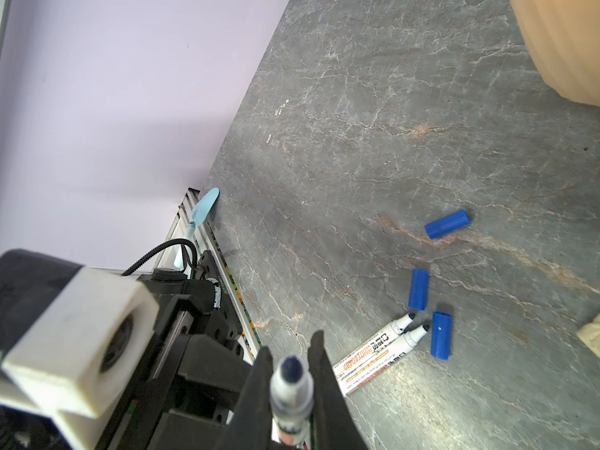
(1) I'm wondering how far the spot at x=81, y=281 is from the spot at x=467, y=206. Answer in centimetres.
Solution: 27.0
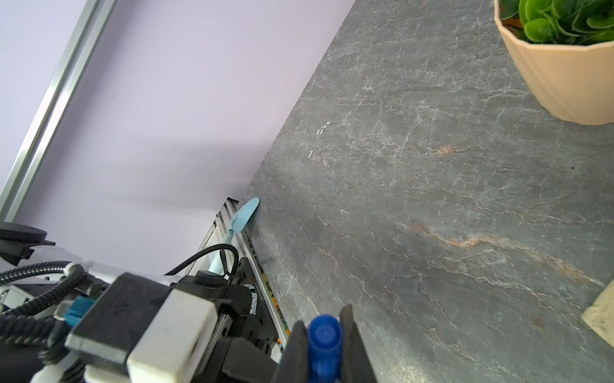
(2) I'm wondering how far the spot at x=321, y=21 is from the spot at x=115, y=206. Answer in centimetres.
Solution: 63.4
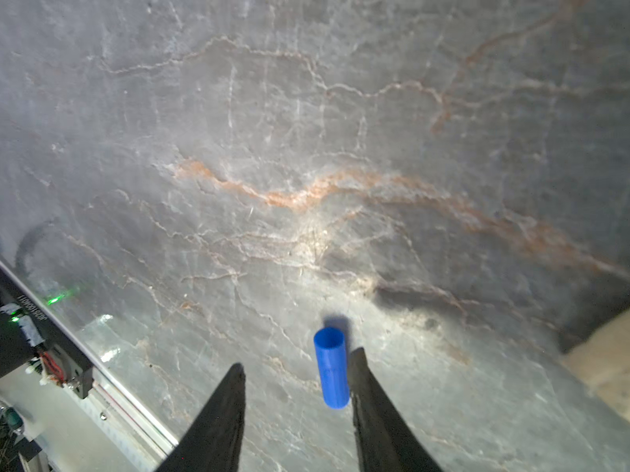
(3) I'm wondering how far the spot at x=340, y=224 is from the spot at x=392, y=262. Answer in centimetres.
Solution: 2.4
